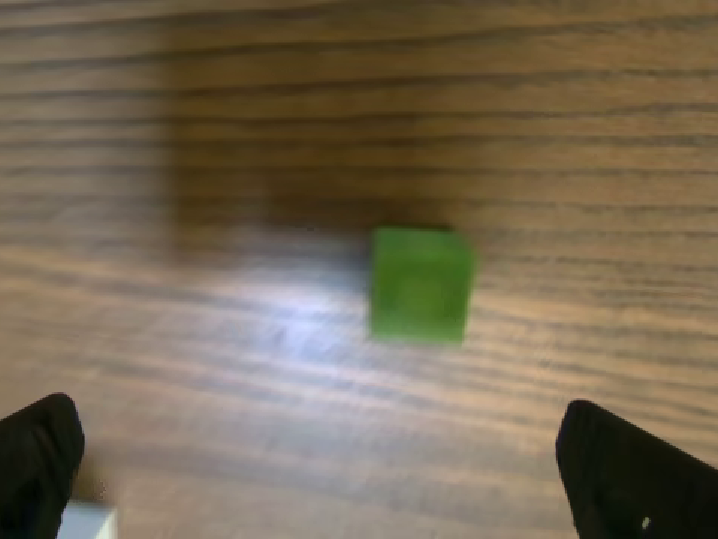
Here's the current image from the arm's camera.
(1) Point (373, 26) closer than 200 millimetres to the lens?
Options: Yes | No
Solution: Yes
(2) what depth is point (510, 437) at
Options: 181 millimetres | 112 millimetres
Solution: 181 millimetres
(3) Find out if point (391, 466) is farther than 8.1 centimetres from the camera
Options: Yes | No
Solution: Yes
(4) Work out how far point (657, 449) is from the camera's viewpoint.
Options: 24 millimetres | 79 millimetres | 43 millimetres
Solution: 79 millimetres
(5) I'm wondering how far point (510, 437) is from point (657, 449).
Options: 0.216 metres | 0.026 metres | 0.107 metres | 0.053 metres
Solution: 0.107 metres
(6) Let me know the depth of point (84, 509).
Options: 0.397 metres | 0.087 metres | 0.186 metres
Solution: 0.186 metres
